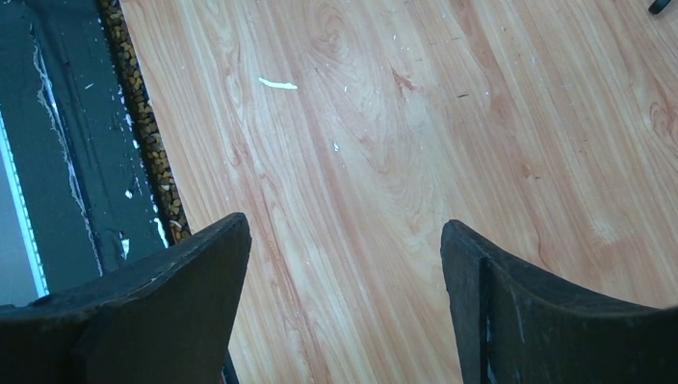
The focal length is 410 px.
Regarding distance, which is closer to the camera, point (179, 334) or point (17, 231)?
point (179, 334)

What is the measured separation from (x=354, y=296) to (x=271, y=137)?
0.14m

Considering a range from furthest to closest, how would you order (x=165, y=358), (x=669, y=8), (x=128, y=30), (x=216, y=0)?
(x=128, y=30), (x=216, y=0), (x=669, y=8), (x=165, y=358)

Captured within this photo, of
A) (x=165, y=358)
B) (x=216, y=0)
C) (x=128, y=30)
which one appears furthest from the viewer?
(x=128, y=30)

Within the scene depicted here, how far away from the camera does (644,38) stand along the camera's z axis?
0.28 m

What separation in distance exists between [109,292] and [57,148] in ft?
1.18

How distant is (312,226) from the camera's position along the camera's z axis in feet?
1.06

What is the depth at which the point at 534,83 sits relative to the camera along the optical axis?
290mm

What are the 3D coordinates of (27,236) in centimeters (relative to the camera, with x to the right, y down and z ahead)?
(-27.3, 3.9, 37.6)

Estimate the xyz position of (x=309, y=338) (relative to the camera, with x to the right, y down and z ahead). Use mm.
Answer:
(-22, 111, 321)

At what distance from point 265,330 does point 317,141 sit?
152 millimetres

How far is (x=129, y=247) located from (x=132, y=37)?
0.599 feet

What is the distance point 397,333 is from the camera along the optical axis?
12.06 inches

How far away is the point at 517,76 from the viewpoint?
0.29m

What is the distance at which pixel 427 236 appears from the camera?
30.4 centimetres

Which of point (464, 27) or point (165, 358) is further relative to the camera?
point (464, 27)

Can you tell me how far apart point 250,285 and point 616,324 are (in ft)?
1.01

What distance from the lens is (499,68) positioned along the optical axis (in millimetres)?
296

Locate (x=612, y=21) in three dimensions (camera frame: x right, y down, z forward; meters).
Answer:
(0.196, -0.122, 0.279)

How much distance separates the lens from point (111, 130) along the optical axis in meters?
0.36

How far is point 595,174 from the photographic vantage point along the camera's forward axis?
0.28m

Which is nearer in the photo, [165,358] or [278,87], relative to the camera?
[165,358]

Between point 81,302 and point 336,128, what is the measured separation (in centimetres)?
25.9
